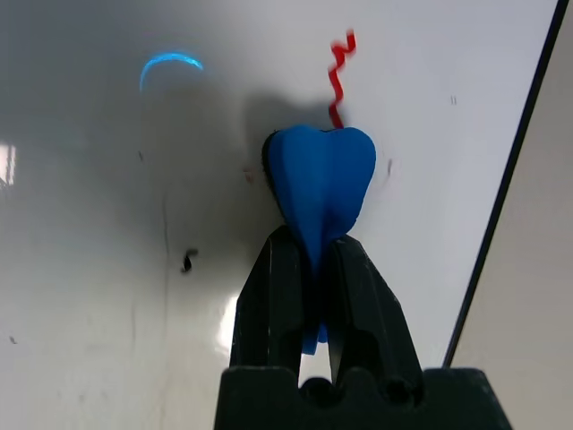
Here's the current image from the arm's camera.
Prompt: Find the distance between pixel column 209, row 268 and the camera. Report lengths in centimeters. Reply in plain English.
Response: The camera sees pixel column 209, row 268 at a depth of 13.1 centimeters.

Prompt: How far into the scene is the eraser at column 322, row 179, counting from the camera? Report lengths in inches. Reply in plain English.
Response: The distance between the lens and the eraser at column 322, row 179 is 4.3 inches.

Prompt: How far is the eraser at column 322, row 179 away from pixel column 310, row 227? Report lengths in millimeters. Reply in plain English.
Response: Going straight from the eraser at column 322, row 179 to pixel column 310, row 227 covers 15 millimeters.

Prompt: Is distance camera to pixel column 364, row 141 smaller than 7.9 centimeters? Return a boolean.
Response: False

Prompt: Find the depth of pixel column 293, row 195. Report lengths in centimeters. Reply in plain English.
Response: In camera coordinates, pixel column 293, row 195 has a depth of 10.7 centimeters.

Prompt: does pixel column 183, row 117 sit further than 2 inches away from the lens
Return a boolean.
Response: True

